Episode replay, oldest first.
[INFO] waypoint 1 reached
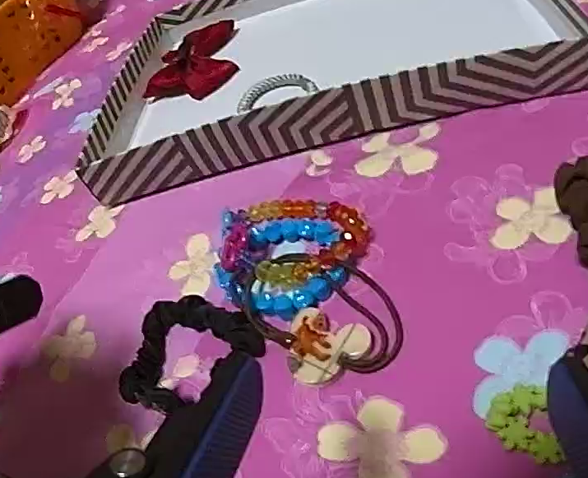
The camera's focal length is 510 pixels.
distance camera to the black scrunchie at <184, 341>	24cm
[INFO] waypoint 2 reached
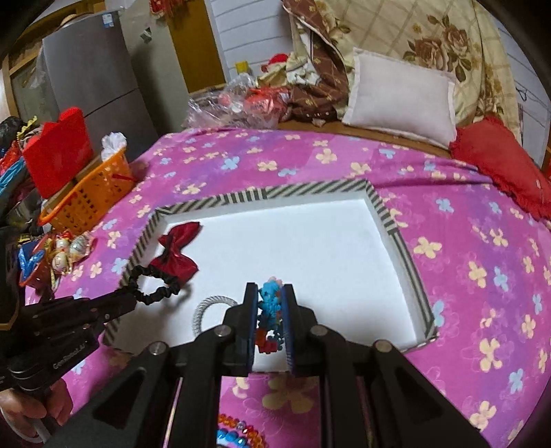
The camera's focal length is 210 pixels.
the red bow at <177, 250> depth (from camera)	27cm
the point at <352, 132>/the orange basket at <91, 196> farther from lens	The point at <352, 132>
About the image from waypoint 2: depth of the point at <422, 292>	15cm
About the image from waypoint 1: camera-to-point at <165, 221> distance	30cm
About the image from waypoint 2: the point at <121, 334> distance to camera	20cm
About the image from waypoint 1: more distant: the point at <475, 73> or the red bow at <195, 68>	The red bow at <195, 68>
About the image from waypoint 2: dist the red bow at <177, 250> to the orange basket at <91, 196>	36cm
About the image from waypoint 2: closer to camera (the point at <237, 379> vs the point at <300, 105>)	The point at <237, 379>
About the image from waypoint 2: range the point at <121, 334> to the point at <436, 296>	37cm
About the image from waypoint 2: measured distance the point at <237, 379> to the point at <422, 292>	19cm
